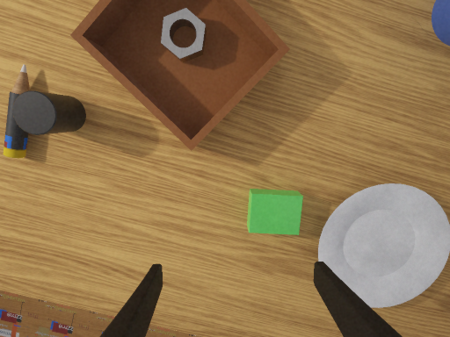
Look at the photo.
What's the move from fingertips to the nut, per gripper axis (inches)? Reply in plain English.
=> To bring the fingertips to the nut, the gripper must move 1.9 inches left, 7.3 inches up and 4.8 inches forward.
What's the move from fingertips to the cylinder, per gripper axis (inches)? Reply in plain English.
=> To bring the fingertips to the cylinder, the gripper must move 6.2 inches left, 3.9 inches up and 3.5 inches forward.
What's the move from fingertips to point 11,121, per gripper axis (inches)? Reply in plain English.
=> To bring the fingertips to point 11,121, the gripper must move 8.5 inches left, 3.7 inches up and 4.8 inches forward.
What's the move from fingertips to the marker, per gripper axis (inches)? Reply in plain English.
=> To bring the fingertips to the marker, the gripper must move 8.5 inches left, 3.3 inches up and 4.9 inches forward.
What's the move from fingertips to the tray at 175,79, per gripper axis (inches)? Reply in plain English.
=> To bring the fingertips to the tray, the gripper must move 2.2 inches left, 5.4 inches up and 5.4 inches forward.
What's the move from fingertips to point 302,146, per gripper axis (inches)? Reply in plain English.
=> To bring the fingertips to point 302,146, the gripper must move 3.1 inches right, 2.7 inches up and 5.6 inches forward.
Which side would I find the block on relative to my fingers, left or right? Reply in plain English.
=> Measured against the claw, the block lies right.
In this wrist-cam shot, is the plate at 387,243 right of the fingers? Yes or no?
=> Yes
